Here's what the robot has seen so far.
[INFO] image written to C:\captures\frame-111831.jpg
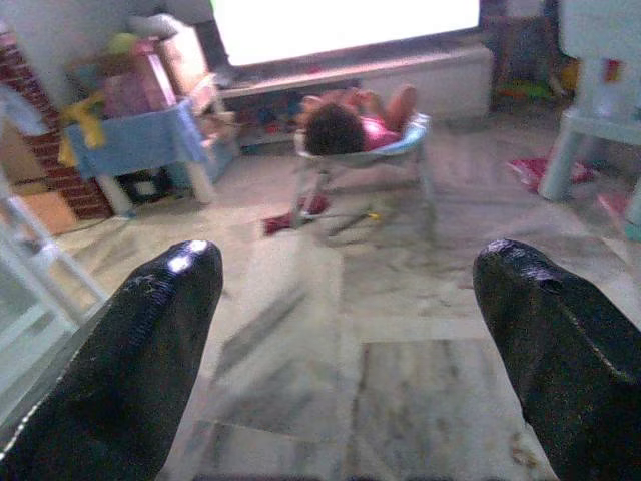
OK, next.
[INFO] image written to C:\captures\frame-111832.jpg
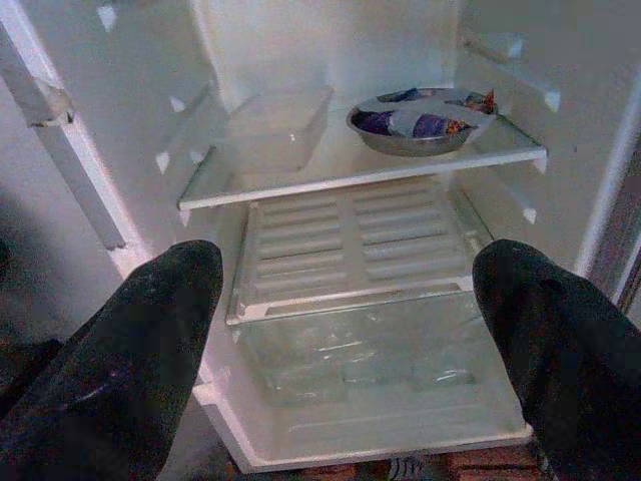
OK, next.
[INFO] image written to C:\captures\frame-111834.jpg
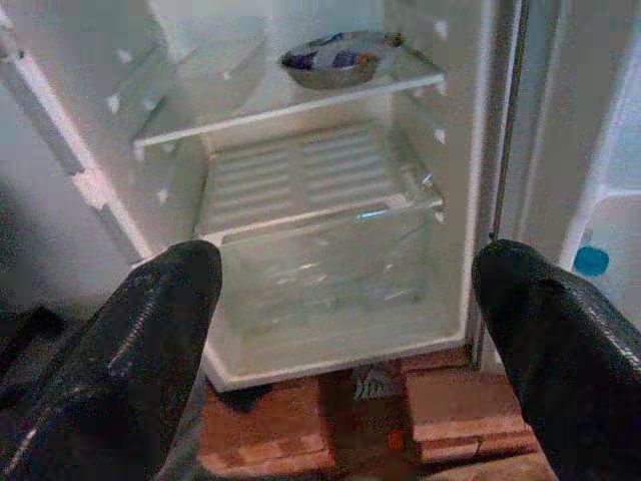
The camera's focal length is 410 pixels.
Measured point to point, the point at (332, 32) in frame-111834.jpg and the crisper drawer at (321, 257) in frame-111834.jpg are 35.6 cm apart.
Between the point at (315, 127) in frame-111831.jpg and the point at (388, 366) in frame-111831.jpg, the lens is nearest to the point at (388, 366) in frame-111831.jpg.
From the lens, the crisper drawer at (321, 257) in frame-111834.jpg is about 66.0 cm away.
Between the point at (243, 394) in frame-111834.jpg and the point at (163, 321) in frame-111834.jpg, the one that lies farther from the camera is the point at (243, 394) in frame-111834.jpg.
